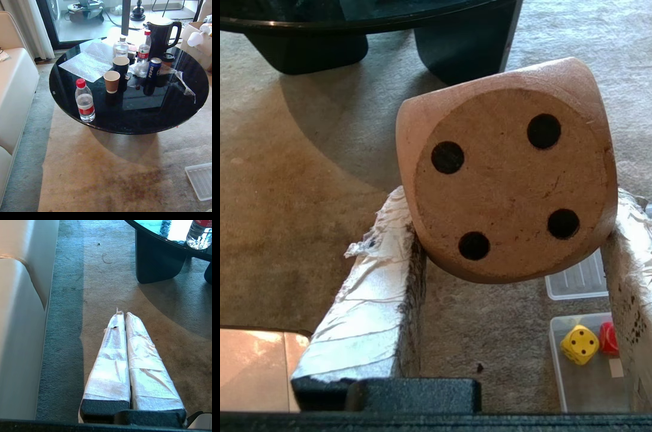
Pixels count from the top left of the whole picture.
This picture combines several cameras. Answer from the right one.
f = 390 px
Any idea how wide the yellow die at pixel x=580, y=344 is?
It measures about 5.4cm.
The yellow die at pixel x=580, y=344 — depth?
The camera is 67.4cm from the yellow die at pixel x=580, y=344.
